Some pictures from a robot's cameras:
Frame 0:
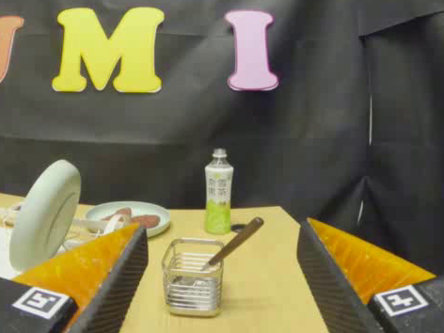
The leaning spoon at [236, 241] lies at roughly 13 in from the camera.
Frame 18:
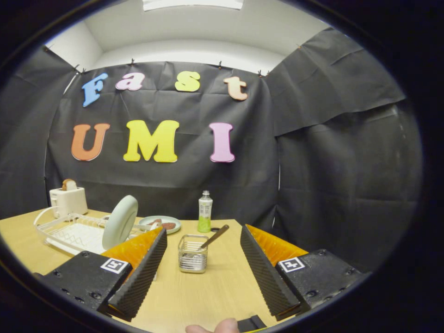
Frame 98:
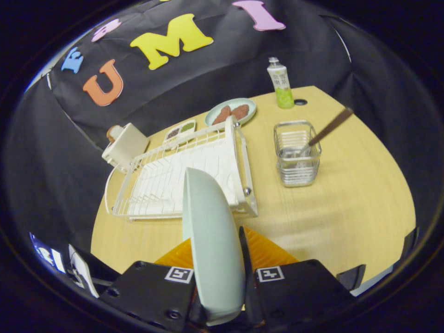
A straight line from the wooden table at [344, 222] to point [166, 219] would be 15 in long.
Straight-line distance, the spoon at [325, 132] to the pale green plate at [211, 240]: 8 in.
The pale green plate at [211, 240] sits 3 in from the camera.
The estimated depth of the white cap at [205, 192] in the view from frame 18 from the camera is 25 in.
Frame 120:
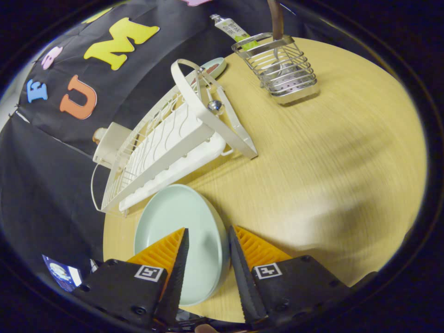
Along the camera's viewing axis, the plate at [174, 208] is 8 in out.
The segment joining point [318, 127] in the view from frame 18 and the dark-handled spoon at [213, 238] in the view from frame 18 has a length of 33 in.
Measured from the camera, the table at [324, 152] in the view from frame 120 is 4 in away.
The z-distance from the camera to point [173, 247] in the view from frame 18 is 16 in.
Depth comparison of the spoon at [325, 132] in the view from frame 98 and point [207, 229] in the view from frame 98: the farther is the spoon at [325, 132] in the view from frame 98.
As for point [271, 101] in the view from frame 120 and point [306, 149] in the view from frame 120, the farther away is point [271, 101] in the view from frame 120.
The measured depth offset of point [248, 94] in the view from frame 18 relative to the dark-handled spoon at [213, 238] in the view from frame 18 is 33 in.
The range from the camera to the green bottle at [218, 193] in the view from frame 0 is 25 in.
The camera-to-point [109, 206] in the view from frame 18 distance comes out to 27 in.
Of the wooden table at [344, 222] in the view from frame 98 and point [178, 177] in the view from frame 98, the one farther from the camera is point [178, 177] in the view from frame 98.
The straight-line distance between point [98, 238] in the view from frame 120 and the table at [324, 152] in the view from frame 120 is 45 in.
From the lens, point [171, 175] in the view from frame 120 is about 8 in away.
